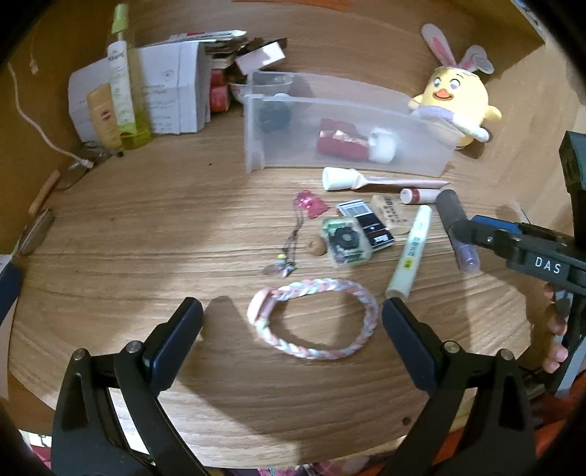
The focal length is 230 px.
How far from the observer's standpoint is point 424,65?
32.5cm

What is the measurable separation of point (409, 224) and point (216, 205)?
6.36 inches

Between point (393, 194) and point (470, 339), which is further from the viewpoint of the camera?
point (393, 194)

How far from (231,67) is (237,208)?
10.32 inches

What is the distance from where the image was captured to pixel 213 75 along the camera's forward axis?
25.1 centimetres

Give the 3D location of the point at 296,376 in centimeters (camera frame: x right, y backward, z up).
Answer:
(0.2, -10.1, -7.3)

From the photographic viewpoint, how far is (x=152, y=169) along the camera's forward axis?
0.681ft

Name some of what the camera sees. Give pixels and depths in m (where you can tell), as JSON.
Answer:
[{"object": "cord", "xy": [310, 205]}, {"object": "braided pink-and-white bracelet", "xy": [315, 319]}, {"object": "yellow-green spray bottle", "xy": [125, 92], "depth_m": 0.177}]

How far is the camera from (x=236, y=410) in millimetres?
85

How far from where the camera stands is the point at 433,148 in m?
0.22

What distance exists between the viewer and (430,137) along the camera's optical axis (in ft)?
0.66

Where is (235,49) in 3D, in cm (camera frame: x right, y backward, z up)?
(-8.7, -24.4, 28.3)

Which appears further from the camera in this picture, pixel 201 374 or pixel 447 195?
pixel 447 195

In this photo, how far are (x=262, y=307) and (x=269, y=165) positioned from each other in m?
0.14

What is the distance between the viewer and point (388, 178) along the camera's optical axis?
8.09 inches

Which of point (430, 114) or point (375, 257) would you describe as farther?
point (430, 114)

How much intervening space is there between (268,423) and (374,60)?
54.4 cm

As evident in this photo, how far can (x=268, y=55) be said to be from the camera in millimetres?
265
